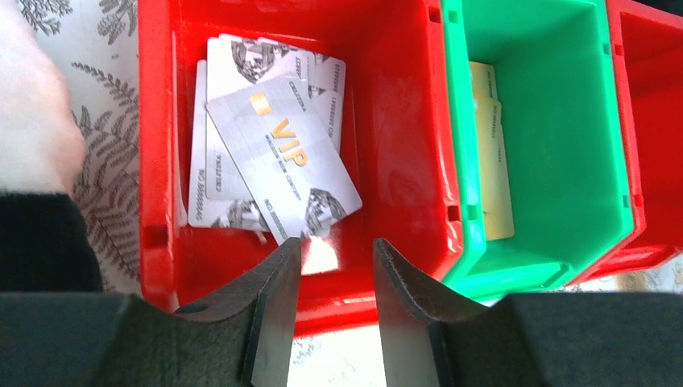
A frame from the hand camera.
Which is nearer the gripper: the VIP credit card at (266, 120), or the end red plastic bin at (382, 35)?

The VIP credit card.

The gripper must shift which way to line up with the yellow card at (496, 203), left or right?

Right.

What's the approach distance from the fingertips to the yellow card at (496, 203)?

75 mm.

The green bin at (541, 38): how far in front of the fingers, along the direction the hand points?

141 mm.

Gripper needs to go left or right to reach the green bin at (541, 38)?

Right.

